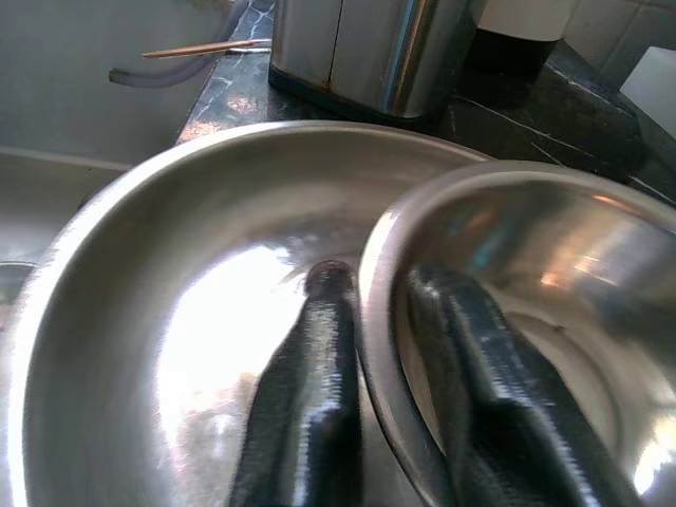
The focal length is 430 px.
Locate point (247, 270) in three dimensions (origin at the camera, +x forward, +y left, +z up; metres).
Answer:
(0.151, 0.032, -0.008)

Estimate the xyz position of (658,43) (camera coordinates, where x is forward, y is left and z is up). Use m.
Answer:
(0.514, -0.396, 0.251)

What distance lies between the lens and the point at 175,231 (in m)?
0.140

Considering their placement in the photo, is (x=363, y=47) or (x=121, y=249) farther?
(x=363, y=47)

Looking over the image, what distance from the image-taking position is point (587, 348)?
14.2 cm

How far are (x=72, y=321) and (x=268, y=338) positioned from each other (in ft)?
0.181

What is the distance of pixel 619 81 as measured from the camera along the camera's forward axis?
0.542 meters

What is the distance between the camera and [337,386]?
6.2 cm

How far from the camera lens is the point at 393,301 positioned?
9.4 cm

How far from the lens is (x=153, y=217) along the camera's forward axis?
0.437ft

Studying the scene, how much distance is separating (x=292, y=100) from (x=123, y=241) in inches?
6.57

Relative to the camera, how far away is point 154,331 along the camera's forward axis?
12.5 cm

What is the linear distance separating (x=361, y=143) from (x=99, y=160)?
473mm

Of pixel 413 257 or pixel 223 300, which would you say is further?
pixel 223 300

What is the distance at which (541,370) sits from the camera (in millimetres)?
63

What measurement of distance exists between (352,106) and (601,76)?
318mm

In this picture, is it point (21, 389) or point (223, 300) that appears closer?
point (21, 389)
